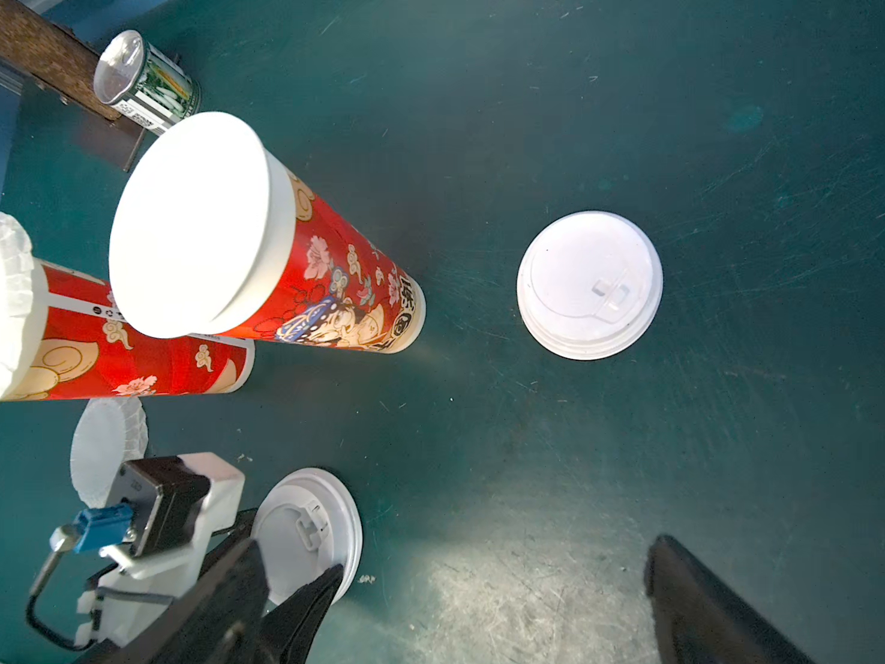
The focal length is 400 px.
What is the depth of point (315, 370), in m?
0.338
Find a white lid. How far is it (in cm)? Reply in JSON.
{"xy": [592, 268], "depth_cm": 25.5}
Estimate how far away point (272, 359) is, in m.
0.356
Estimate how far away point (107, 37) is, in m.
0.557
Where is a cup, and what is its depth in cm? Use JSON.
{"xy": [236, 256], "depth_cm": 15.2}
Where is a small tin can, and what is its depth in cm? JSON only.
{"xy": [144, 86], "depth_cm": 40.5}
